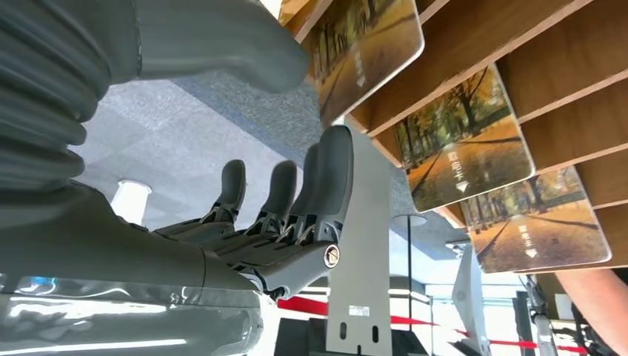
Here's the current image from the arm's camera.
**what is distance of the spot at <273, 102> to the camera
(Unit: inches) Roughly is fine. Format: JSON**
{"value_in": 58}

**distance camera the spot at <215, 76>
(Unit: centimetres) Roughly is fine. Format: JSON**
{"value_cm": 134}

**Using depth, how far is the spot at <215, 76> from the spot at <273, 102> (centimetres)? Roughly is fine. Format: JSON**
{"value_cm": 28}

